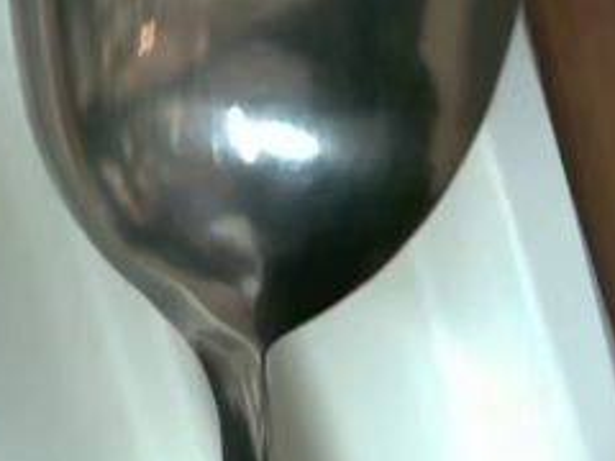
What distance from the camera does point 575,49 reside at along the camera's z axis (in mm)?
303

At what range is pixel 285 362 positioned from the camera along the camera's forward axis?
0.262 m

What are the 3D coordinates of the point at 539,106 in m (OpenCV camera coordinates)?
(0.065, -0.035, 0.241)

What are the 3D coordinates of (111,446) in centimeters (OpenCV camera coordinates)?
(-6.0, 6.6, 24.7)

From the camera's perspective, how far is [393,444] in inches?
10.68

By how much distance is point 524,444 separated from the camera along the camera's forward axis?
0.251 m

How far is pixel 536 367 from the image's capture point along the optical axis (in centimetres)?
24.1

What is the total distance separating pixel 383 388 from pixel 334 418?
0.019 m

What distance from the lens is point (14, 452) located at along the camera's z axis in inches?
9.47

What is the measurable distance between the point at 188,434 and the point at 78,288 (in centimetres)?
5.4

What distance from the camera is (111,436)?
247 mm

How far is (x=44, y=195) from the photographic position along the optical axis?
239mm

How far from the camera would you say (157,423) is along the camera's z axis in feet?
0.797

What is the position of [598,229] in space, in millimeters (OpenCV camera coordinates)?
(103, 0, 305)
